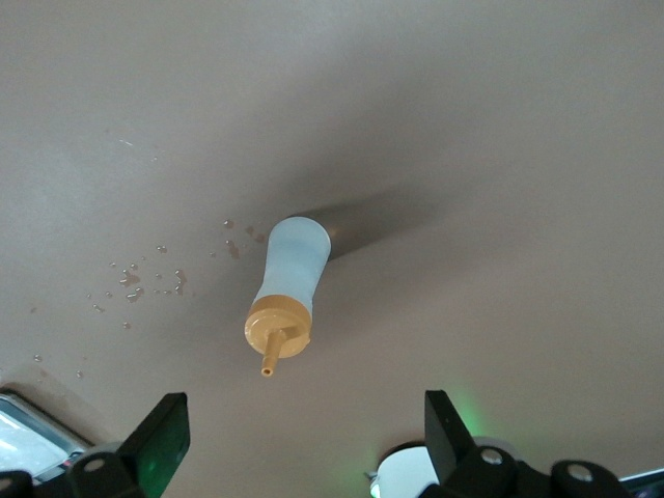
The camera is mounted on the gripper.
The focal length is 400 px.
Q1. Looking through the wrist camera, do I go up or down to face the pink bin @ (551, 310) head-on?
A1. no pink bin in view

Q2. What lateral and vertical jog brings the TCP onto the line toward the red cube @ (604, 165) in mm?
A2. not in frame

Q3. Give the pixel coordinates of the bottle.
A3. (291, 272)

